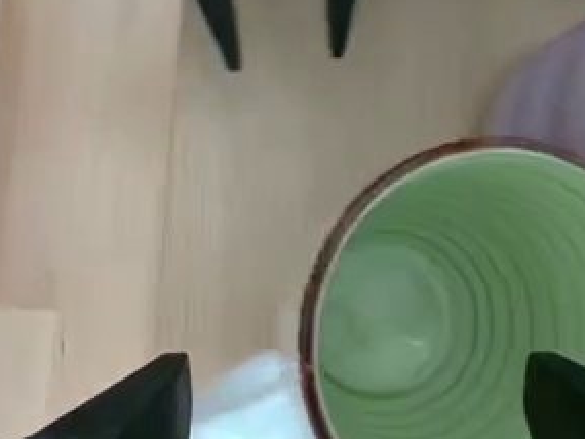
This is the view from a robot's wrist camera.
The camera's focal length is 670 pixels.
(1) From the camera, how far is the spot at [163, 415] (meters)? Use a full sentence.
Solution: The spot at [163, 415] is at a depth of 0.087m.
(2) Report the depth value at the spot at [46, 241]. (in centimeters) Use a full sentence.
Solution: In this image, the depth of the spot at [46, 241] is roughly 36.9cm.
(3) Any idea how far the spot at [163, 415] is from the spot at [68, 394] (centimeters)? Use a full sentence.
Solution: The distance of the spot at [163, 415] from the spot at [68, 394] is about 30.5cm.
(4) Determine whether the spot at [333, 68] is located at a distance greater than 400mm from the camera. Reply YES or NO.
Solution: NO
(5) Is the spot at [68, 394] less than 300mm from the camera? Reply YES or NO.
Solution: NO
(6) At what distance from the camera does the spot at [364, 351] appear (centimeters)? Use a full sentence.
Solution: Seen from the camera, the spot at [364, 351] lies at a depth of 22.2cm.
